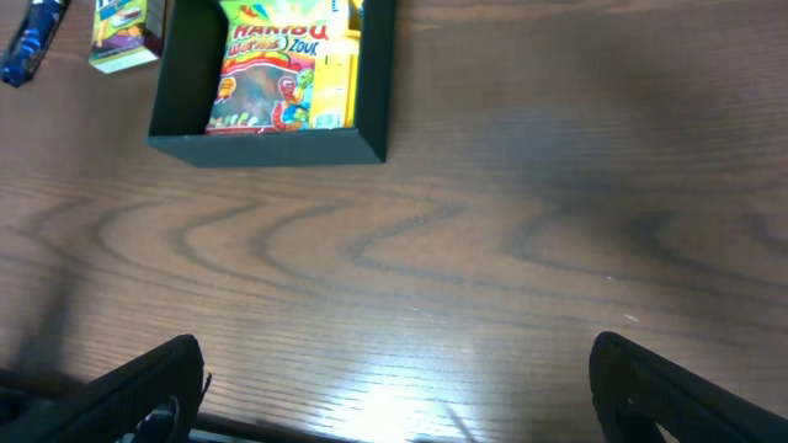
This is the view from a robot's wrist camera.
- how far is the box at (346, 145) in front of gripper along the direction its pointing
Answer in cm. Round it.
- Still 26 cm.
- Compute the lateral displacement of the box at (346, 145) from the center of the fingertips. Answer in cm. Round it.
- Just about 4 cm to the left.
